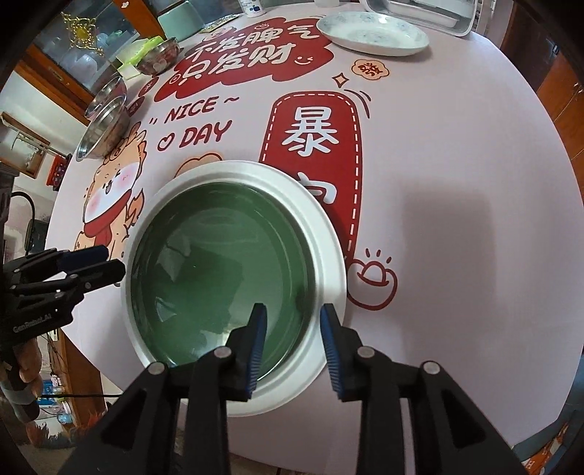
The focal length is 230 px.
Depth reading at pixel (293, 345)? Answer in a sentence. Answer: Pixel (293, 345) sits 0.150 meters from the camera.
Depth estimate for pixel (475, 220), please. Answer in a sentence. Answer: From the lens, pixel (475, 220) is about 0.153 meters away.
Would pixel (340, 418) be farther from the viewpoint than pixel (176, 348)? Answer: no
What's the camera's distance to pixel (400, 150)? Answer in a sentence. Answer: Pixel (400, 150) appears at a camera distance of 0.178 meters.
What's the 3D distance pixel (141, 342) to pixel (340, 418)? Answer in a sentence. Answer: A string stretched from pixel (141, 342) to pixel (340, 418) would measure 0.200 meters.
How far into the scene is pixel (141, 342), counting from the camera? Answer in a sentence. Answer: The range from the camera to pixel (141, 342) is 0.174 meters.
